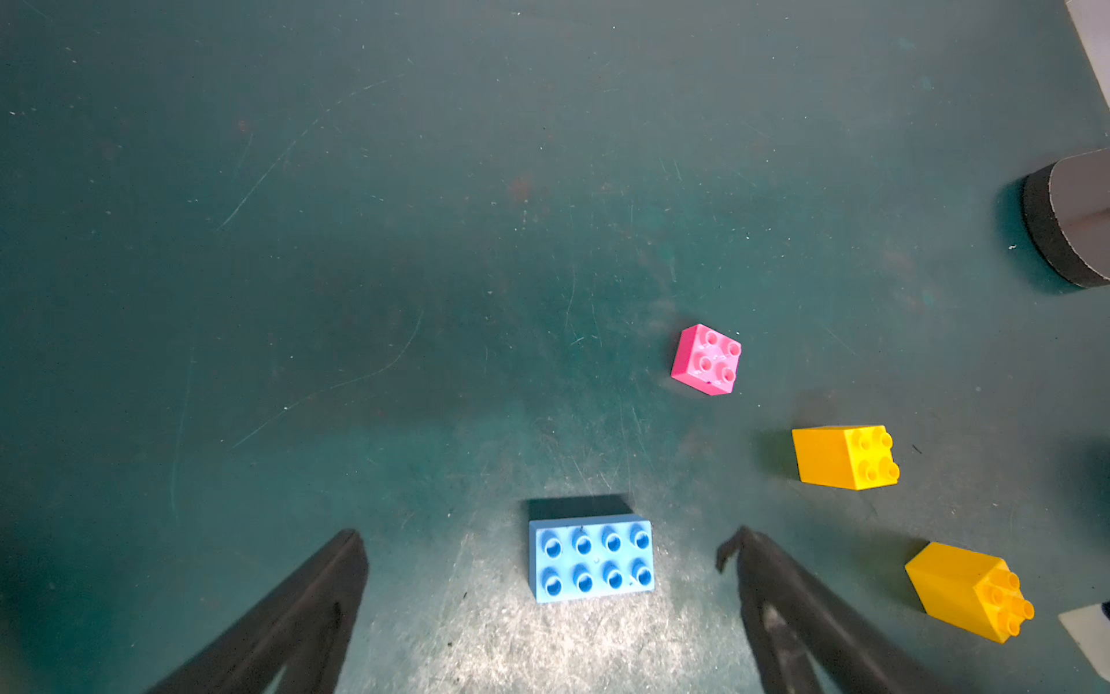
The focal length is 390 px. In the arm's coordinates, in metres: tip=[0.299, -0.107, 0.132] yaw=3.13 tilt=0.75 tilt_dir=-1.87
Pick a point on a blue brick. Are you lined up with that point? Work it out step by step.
Blue brick: at (591, 557)
Going straight down, the gripper lands at: (495, 495)
Offset right in the picture ≈ 0.046 m
Offset up in the picture ≈ -0.026 m
Picture right, in the arm's axes = (cos(yaw), sin(yaw)) = (cos(3.13), sin(3.13)) = (-1.000, 0.012)
Picture up, in the arm's axes = (-sin(yaw), cos(yaw)) = (-0.012, -1.000)
Move = offset right × picture right + offset up × picture up = 0.046 × (-1.000, 0.012) + (-0.026) × (-0.012, -1.000) = (-0.046, 0.027) m
Goal = tip + move = (0.299, -0.107) + (-0.046, 0.027) = (0.253, -0.080) m
Length of the move = √((-0.046)² + 0.027²) = 0.053 m
Lined up (within 0.02 m)? 0.053 ≥ 0.02, so no
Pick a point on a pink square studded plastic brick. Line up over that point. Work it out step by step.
Pink square studded plastic brick: at (707, 357)
Going straight down, the gripper lands at: (495, 495)
Offset right in the picture ≈ 0.119 m
Offset up in the picture ≈ 0.070 m
Picture right, in the arm's axes = (cos(yaw), sin(yaw)) = (cos(3.13), sin(3.13)) = (-1.000, 0.012)
Picture up, in the arm's axes = (-sin(yaw), cos(yaw)) = (-0.012, -1.000)
Move = offset right × picture right + offset up × picture up = 0.119 × (-1.000, 0.012) + 0.070 × (-0.012, -1.000) = (-0.120, -0.069) m
Goal = tip + move = (0.299, -0.107) + (-0.120, -0.069) = (0.179, -0.176) m
Length of the move = √((-0.120)² + (-0.069)²) = 0.138 m
Lined up before moving (within 0.02 m)? 0.138 ≥ 0.02, so no
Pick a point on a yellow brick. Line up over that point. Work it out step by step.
Yellow brick: at (965, 584)
Going straight down, the gripper lands at: (495, 495)
Offset right in the picture ≈ 0.273 m
Offset up in the picture ≈ -0.052 m
Picture right, in the arm's axes = (cos(yaw), sin(yaw)) = (cos(3.13), sin(3.13)) = (-1.000, 0.012)
Picture up, in the arm's axes = (-sin(yaw), cos(yaw)) = (-0.012, -1.000)
Move = offset right × picture right + offset up × picture up = 0.273 × (-1.000, 0.012) + (-0.052) × (-0.012, -1.000) = (-0.272, 0.055) m
Goal = tip + move = (0.299, -0.107) + (-0.272, 0.055) = (0.027, -0.052) m
Length of the move = √((-0.272)² + 0.055²) = 0.278 m
Lined up before moving (within 0.02 m)? 0.278 ≥ 0.02, so no
